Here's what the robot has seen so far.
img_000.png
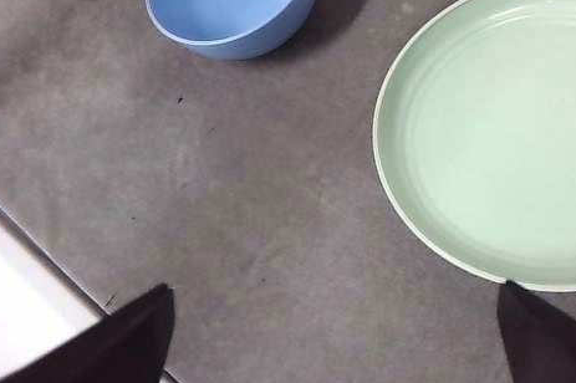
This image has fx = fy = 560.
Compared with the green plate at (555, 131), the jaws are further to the left in the image.
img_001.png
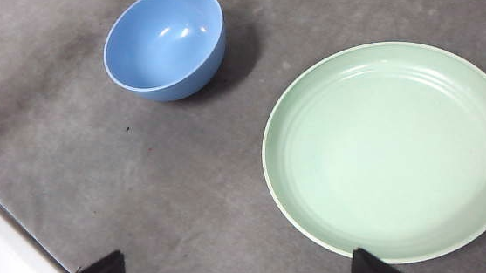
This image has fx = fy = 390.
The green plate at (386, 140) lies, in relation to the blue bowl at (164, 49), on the right side of it in the image.
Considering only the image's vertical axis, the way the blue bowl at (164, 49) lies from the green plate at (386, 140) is up.
